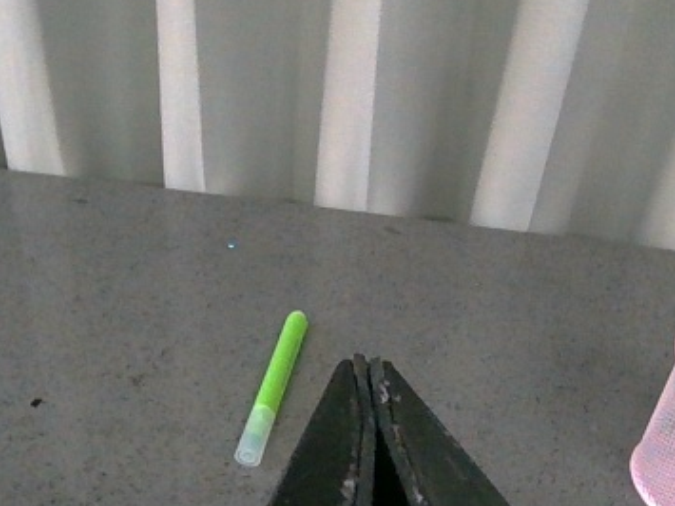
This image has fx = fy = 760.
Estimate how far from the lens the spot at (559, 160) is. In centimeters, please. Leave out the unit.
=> 65.4
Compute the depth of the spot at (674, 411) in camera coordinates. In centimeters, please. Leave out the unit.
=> 41.9
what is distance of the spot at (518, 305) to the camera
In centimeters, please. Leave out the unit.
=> 59.5
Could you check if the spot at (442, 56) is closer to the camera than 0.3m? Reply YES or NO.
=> NO
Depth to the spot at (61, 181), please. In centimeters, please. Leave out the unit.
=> 69.5
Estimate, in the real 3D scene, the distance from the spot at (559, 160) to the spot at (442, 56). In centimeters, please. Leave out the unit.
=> 13.6
